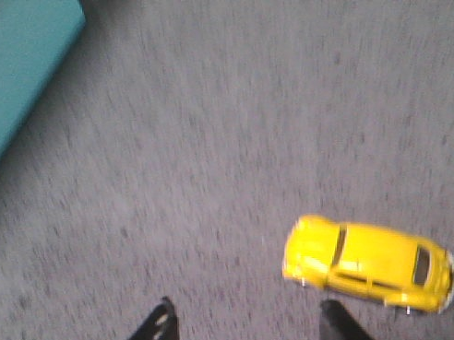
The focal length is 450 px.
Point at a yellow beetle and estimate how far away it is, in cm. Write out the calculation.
Pixel: (378, 263)
Endpoints: (362, 297), (380, 226)
Size in the image = √((380 − 362)² + (297 − 226)²) = 73 px
Actual size ≈ 4.7 cm
Depth = focal length × actual size ÷ size in the image = 450 × 4.7 ÷ 73 = 29.0 cm
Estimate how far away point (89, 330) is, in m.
0.331
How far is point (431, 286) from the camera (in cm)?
27.8
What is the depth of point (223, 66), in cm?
42.3
